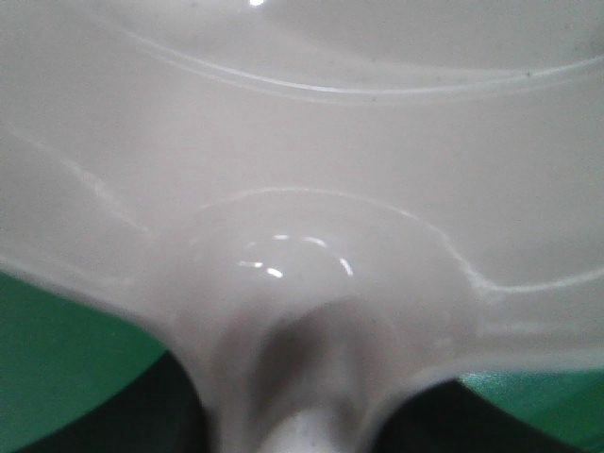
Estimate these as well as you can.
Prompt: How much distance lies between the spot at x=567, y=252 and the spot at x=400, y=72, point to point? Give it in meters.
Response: 0.059 meters

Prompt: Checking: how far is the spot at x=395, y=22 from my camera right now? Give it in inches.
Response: 4.7 inches

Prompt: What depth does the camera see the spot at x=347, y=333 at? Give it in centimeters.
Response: 9.6 centimeters

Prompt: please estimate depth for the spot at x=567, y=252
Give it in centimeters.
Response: 10.3 centimeters

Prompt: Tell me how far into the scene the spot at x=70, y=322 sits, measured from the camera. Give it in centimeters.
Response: 20.6 centimeters

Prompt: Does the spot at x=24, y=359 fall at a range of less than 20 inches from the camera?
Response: yes

